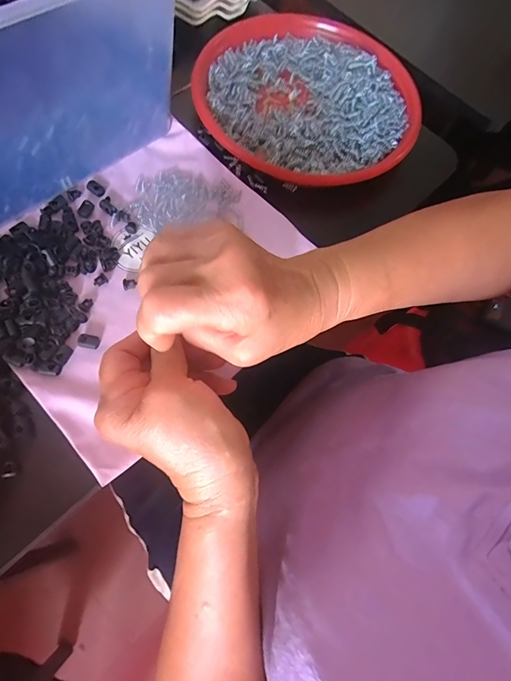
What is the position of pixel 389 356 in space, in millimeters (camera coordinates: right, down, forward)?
(232, 28, 634)

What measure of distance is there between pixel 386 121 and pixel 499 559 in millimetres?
399

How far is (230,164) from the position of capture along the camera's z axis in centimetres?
36.8

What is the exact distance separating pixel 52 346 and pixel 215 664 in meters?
0.235

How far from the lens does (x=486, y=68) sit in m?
0.899

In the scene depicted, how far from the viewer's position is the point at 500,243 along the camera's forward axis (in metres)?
0.278

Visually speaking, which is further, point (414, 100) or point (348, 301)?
point (414, 100)

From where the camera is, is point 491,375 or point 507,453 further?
point 491,375

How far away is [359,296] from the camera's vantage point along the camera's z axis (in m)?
0.243

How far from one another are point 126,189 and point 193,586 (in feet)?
1.076

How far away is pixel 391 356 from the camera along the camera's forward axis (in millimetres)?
632

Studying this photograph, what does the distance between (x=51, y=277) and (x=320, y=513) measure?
280mm

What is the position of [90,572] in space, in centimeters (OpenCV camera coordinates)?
(-39.8, 55.9, 88.0)

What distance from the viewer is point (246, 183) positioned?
36.1 cm

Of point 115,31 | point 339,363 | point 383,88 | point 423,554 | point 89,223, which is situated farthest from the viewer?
point 339,363

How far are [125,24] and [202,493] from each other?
0.335 metres

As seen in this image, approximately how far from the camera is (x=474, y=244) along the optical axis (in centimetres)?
27.5

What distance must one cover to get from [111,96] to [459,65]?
101.1 cm

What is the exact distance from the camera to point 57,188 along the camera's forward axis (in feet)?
1.069

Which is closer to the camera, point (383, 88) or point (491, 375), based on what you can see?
point (491, 375)

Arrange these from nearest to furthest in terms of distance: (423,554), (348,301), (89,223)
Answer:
(423,554) → (348,301) → (89,223)

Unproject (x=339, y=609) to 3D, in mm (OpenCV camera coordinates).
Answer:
(45, 145, 196)

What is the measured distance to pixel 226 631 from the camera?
0.204 m
